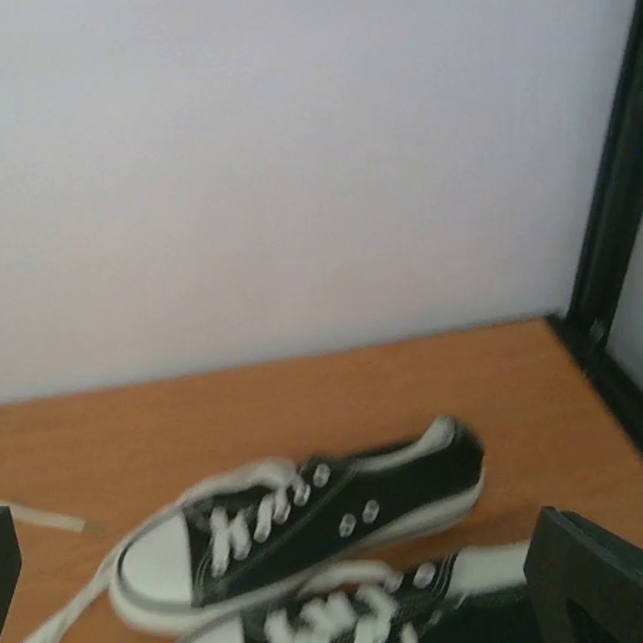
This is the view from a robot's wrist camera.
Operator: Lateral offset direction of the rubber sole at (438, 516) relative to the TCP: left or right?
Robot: Right, I think.
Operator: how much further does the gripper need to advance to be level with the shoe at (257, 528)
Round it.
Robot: 19 cm from the fingertips.
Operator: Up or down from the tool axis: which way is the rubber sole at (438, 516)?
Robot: The gripper should go down.
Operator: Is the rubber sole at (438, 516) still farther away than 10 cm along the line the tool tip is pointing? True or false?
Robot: True
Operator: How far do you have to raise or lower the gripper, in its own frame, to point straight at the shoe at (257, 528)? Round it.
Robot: It's 19 cm down in the gripper's frame.
